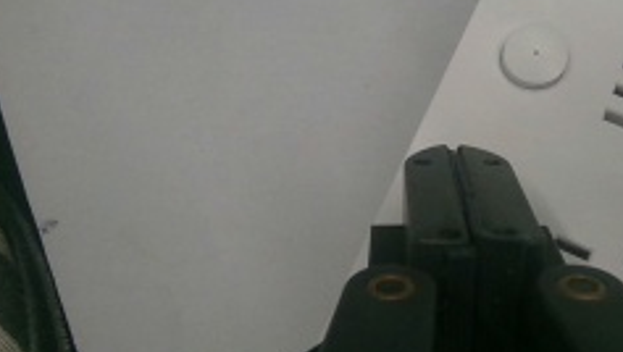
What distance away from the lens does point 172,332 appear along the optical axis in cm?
15.5

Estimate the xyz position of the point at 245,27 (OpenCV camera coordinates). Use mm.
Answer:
(-19, -44, 173)

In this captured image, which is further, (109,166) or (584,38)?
(109,166)

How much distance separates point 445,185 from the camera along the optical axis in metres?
0.086

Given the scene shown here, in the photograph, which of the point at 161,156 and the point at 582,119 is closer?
the point at 582,119

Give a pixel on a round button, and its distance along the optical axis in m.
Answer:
[534,56], 0.120 m

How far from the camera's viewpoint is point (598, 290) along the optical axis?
66mm

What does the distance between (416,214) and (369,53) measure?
0.305ft

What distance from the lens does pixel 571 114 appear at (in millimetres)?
117

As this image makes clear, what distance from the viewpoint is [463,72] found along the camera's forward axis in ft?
0.407

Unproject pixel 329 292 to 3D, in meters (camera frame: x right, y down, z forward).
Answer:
(0.005, 0.030, 0.150)

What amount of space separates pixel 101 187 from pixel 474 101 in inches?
4.19

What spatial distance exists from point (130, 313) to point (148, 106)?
5.8 cm

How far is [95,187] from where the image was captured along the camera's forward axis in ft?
0.555

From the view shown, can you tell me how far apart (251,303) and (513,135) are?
8.0cm

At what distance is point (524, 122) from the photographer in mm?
119

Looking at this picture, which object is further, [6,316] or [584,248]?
[6,316]

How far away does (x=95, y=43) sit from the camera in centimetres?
18.0
